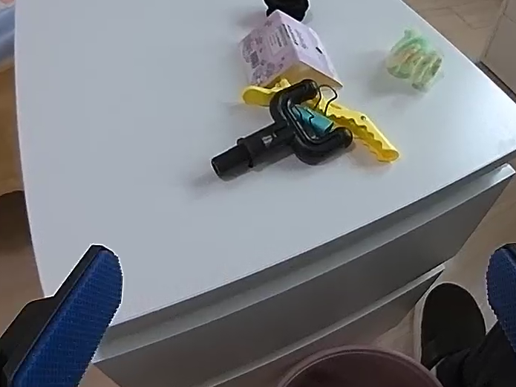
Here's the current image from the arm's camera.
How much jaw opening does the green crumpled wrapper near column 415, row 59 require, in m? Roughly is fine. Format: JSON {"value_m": 0.04}
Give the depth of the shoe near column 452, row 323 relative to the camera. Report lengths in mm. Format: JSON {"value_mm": 644}
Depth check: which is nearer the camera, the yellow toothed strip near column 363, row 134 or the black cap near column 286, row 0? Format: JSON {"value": "yellow toothed strip"}
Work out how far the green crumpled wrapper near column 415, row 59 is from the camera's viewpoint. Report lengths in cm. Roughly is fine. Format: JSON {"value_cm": 32}
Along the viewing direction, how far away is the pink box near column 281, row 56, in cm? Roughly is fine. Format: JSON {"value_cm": 31}
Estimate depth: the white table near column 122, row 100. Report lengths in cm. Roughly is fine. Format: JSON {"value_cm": 29}
